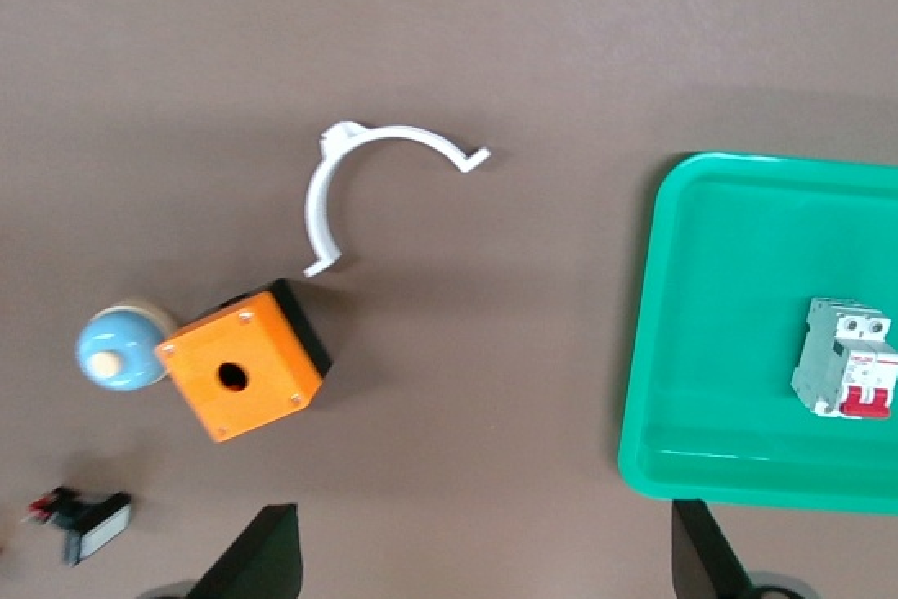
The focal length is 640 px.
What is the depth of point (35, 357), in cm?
47.6
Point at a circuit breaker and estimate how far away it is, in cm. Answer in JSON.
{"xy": [849, 359], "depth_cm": 40.7}
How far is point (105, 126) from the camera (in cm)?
42.3
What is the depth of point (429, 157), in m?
0.429
